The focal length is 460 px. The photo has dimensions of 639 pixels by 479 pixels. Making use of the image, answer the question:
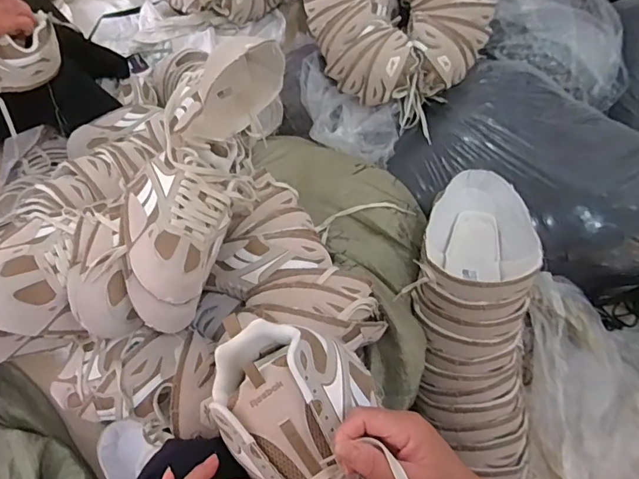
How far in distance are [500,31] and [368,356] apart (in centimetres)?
85.4

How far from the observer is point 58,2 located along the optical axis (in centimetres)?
129.2

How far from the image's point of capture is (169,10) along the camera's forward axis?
4.139 ft

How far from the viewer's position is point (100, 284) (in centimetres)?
50.7

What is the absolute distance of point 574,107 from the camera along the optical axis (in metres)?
1.074

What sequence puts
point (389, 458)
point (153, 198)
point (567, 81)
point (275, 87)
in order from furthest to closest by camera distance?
point (567, 81) > point (275, 87) > point (153, 198) > point (389, 458)

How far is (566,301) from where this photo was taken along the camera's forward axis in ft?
2.971

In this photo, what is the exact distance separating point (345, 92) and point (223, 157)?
46.9 centimetres

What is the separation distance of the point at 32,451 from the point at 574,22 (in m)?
1.381

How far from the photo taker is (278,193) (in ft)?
2.337

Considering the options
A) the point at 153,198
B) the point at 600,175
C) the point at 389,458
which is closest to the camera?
the point at 389,458

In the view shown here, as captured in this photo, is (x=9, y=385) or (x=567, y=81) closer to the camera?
(x=9, y=385)

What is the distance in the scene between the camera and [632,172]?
3.118ft

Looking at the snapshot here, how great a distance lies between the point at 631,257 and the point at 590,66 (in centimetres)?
46.3

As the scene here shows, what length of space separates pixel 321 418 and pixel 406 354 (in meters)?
0.333

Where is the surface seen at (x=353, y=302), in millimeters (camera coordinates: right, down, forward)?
(41, 83, 605)

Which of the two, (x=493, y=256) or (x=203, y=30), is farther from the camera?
(x=203, y=30)

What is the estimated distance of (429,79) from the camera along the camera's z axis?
1041 millimetres

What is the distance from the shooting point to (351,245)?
0.783 m

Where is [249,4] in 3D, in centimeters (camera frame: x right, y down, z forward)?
(-20.0, -63.8, 129.2)

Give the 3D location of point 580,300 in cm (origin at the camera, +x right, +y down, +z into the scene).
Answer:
(47.5, 11.7, 92.4)

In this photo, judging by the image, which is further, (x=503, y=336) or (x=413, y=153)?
(x=413, y=153)

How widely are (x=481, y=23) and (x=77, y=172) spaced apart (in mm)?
854
